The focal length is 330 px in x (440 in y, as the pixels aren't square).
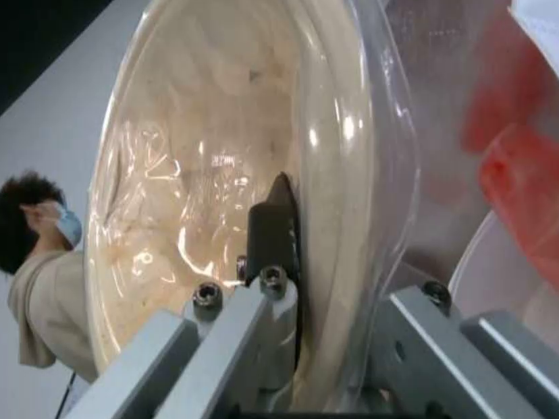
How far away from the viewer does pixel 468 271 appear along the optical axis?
361mm

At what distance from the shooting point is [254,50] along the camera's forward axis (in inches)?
6.14

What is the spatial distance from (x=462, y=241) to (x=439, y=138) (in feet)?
0.335

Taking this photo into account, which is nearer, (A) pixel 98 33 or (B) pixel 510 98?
(B) pixel 510 98

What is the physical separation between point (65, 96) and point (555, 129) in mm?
4161

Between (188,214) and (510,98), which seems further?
(510,98)

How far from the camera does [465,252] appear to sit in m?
0.364

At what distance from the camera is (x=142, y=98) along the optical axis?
19.3 cm

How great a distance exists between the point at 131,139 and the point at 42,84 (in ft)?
13.804

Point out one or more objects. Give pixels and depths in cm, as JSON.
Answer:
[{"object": "bowl", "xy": [213, 138], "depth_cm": 18.9}]

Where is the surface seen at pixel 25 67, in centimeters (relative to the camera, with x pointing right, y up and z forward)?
(-275.9, 116.3, 340.0)

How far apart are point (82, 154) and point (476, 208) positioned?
3.595 m

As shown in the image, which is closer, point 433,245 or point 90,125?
point 433,245

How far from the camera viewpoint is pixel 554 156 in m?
0.283

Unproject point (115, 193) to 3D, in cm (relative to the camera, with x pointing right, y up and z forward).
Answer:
(-10.1, 0.7, 19.7)

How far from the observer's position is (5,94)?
10.523 feet

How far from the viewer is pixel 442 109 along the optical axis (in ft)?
1.107

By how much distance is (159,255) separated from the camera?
0.609 ft
